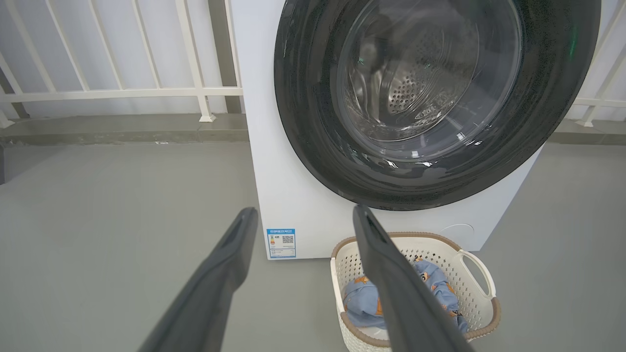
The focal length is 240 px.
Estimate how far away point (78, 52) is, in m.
1.004
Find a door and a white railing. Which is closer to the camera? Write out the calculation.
Door: pixel (303, 98), depth ~ 36.5 cm
White railing: pixel (122, 91), depth ~ 109.6 cm
Depths: 36.5 < 109.6
Closer: door
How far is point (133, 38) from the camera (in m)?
1.013
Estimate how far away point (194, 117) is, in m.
1.275
